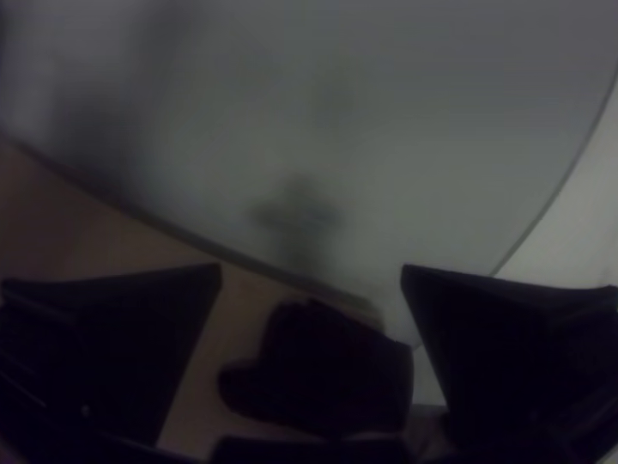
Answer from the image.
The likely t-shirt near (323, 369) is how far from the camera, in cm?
45.4 cm
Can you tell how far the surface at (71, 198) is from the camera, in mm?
504 mm
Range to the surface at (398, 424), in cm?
41.3 cm
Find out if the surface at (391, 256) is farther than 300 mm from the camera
yes
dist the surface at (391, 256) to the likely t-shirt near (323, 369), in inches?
13.6 in
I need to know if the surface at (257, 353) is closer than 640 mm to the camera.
yes
